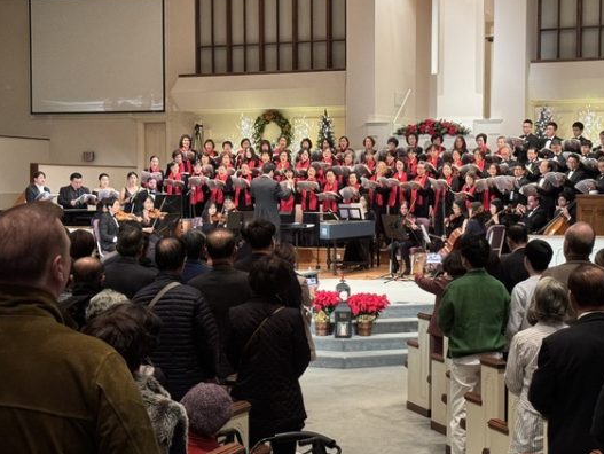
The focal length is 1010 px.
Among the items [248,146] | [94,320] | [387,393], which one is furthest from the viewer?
[248,146]

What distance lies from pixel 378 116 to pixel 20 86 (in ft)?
25.7

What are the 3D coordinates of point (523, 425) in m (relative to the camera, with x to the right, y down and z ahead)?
(0.96, 0.86, 4.32)

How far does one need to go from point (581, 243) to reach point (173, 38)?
16.4 meters

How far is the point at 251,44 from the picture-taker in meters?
20.0

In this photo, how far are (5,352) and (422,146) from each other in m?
15.1

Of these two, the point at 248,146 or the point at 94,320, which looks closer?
the point at 94,320

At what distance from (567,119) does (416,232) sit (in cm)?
604

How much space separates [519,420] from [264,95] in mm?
15555

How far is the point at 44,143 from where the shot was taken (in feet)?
67.3

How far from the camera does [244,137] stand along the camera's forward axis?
66.0 feet

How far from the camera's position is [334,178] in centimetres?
1435

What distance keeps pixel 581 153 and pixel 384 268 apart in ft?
10.5

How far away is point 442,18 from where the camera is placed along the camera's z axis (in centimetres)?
1933

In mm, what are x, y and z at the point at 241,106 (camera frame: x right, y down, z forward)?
(-1178, -2352, 19669)

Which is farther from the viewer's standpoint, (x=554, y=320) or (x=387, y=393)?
(x=387, y=393)

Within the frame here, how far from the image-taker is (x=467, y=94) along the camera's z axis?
19.1 m

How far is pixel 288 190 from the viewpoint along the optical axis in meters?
13.4

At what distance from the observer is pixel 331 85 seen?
1898cm

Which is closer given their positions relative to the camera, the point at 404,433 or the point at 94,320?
the point at 94,320

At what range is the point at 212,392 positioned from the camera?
10.4 feet

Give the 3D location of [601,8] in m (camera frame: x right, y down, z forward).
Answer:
(5.22, -3.81, 17.35)

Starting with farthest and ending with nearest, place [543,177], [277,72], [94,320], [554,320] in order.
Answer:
[277,72] → [543,177] → [554,320] → [94,320]
